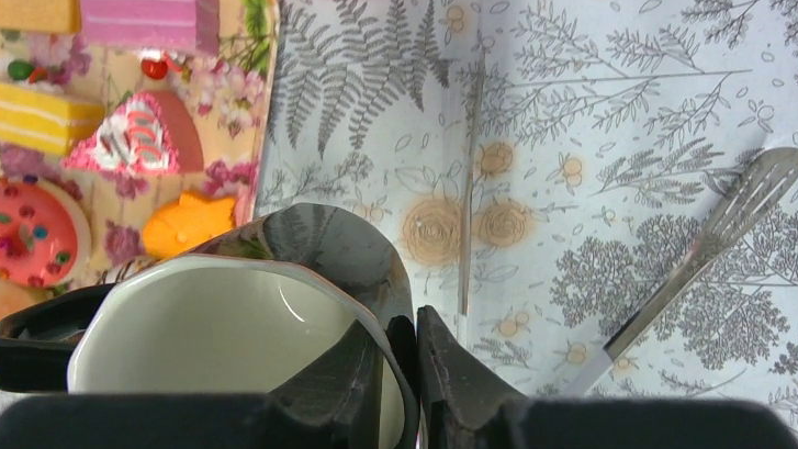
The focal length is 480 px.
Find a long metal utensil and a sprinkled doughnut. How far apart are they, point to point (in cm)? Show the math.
Long metal utensil: at (767, 179), depth ≈ 25.7 cm
Sprinkled doughnut: at (30, 221), depth ≈ 27.9 cm
Gap across the image ≈ 42.2 cm
Depth gap = 27.9 − 25.7 = 2.2 cm
Distance = √(gap across the image² + depth gap²) = √(42.2² + 2.2²) = 42.3 cm
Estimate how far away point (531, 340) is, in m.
0.305
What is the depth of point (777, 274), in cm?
27.9
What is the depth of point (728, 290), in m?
0.284
